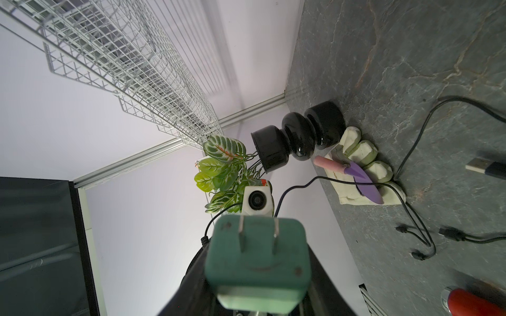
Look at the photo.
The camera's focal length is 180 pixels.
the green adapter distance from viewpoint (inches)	3
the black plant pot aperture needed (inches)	4
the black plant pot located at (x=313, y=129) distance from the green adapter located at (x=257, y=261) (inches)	13
